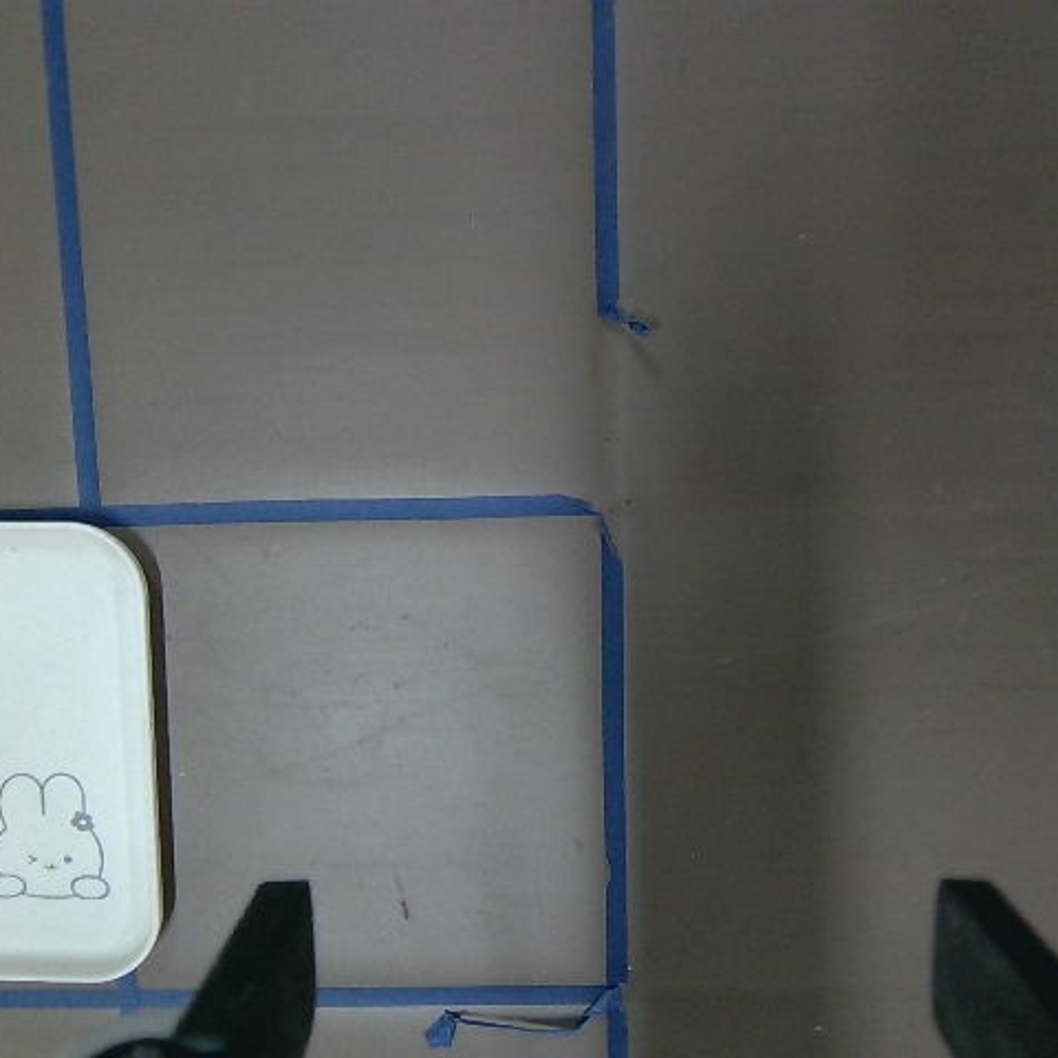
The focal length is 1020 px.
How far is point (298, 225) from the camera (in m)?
0.454
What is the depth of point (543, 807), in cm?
48.5
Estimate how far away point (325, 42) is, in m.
0.444
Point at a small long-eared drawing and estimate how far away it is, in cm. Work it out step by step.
Location: (47, 847)
Endpoints: (48, 779), (48, 898)
Apparent size = 898 - 779 = 119 px
Actual size ≈ 6.0 cm
Distance from the camera = focal length * actual size / apparent size = 1020 * 6.0 / 119 = 51.4 cm
